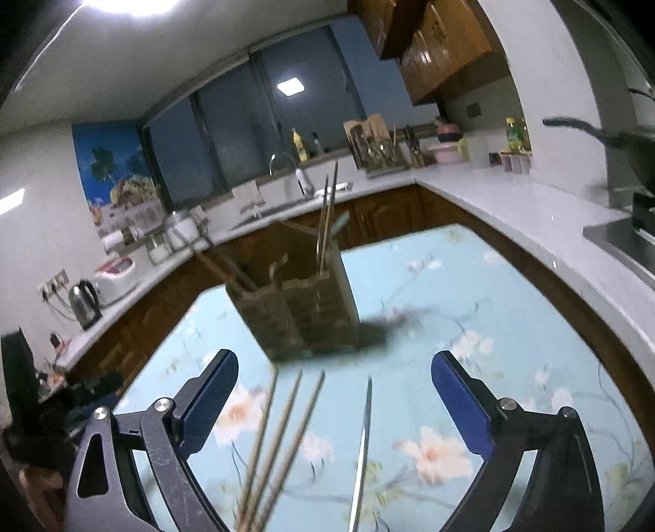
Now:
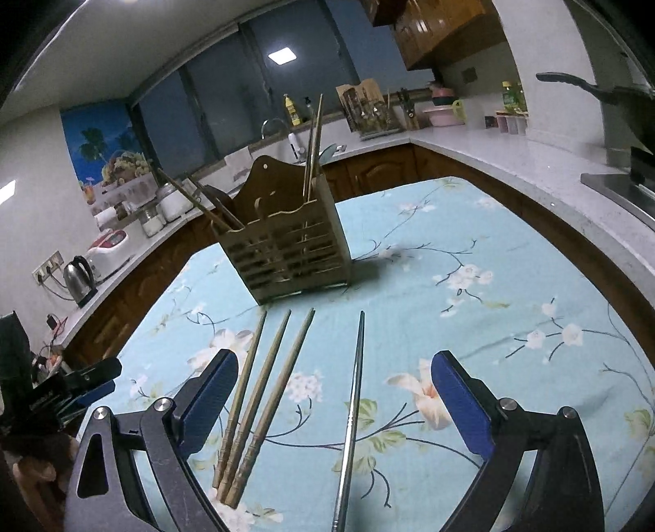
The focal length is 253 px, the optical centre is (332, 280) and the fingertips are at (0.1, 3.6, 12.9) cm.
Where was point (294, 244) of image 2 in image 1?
[306, 311]
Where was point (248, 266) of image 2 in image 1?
[261, 327]
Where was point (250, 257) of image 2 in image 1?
[264, 320]
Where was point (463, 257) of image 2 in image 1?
[465, 322]
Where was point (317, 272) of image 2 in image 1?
[327, 337]
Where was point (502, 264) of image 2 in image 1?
[502, 331]
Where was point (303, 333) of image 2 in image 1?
[314, 394]
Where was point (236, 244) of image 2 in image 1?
[250, 306]
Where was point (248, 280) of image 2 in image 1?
[261, 340]
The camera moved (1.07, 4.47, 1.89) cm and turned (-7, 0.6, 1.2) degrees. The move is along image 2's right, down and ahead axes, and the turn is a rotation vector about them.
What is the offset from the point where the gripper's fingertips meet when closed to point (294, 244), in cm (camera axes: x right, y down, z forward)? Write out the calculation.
Same point in image 1: (306, 311)
Lens distortion: small
Corrected for the turn = (306, 311) rotated by (7, -0.6, -1.2) degrees = (304, 281)
Disparity in y = 281 − 244 = 37 px
Pixels from centre = 281 − 280 = 1 px
Depth = (focal length × move down − pixels from centre × move ahead) ÷ disparity = (253 × 4.47 − 1 × 1.89) ÷ 37 = (1130.91 − 1.89) ÷ 37 = 1129.02 ÷ 37 = 30.5 cm
Right of the camera = (x − centre x) × depth ÷ focal length = (294 − 332) × 30.5 ÷ 253 = -4.6 cm
Down from the camera = (y − centre y) × depth ÷ focal length = (244 − 280) × 30.5 ÷ 253 = -4.3 cm
Offset = (right, down, depth) − fingertips = (-4.6, -4.3, 30.5) − (0.1, 3.6, 12.9) = (-4.7, -7.9, 17.6) cm
Between the fingers? no
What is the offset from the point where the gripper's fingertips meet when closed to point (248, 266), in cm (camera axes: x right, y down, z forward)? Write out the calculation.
Same point in image 1: (261, 327)
Lens distortion: too large to triangulate
Depth ≈ 31.8 cm
Right of the camera ≈ -11.0 cm
Down from the camera ≈ -1.9 cm
Offset = (right, down, depth) − fingertips = (-11.0, -1.9, 31.8) − (0.1, 3.6, 12.9) = (-11.1, -5.5, 18.9) cm
Between the fingers? no
